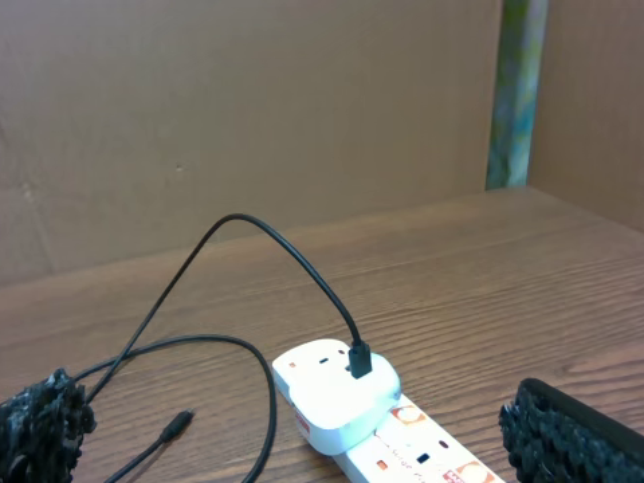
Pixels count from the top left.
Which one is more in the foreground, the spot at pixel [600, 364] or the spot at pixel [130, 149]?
the spot at pixel [600, 364]
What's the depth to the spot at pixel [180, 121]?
21.8 inches
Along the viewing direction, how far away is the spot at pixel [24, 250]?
21.9 inches
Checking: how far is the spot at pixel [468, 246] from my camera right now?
21.8 inches
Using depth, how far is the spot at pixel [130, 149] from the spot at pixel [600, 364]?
21.7 inches
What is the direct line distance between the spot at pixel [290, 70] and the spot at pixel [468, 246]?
12.7 inches
